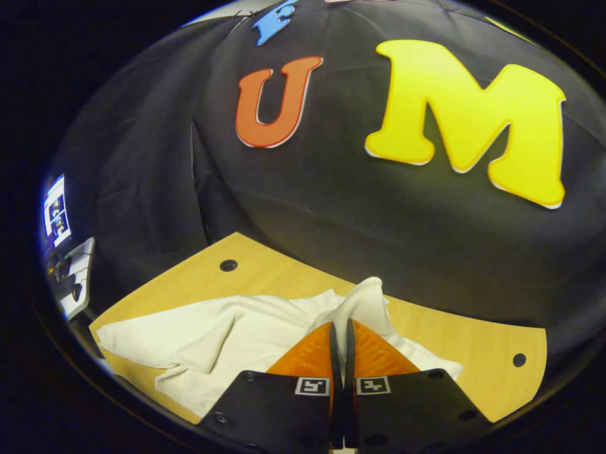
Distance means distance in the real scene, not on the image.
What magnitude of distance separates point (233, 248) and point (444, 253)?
2.024ft

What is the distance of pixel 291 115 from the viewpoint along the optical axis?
1.340ft

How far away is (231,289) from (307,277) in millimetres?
206

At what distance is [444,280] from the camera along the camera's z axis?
1.087 feet

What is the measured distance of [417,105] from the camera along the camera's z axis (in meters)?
0.242

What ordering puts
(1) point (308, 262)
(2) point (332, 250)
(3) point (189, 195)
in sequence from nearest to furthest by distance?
1. (2) point (332, 250)
2. (1) point (308, 262)
3. (3) point (189, 195)

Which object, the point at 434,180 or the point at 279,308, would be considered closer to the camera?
the point at 434,180

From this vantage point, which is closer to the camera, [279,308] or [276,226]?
[279,308]

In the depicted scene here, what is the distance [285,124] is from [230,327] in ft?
1.725

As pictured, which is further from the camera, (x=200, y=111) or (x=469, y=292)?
(x=200, y=111)

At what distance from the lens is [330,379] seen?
0.062 meters

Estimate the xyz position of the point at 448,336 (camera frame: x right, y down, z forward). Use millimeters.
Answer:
(291, 265, 281)

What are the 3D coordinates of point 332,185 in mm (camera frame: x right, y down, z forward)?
(61, -101, 417)

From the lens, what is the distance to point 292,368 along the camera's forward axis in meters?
0.076

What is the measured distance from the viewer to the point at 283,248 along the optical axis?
628mm

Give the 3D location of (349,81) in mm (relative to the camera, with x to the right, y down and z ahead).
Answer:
(71, -329, 293)

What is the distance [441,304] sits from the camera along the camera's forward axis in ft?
1.167

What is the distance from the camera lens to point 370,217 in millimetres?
390

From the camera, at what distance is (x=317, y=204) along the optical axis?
0.464 meters

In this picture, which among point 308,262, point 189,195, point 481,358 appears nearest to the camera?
point 481,358

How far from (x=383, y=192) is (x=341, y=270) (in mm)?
267

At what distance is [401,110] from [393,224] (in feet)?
0.811

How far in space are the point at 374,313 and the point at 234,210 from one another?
2.187ft
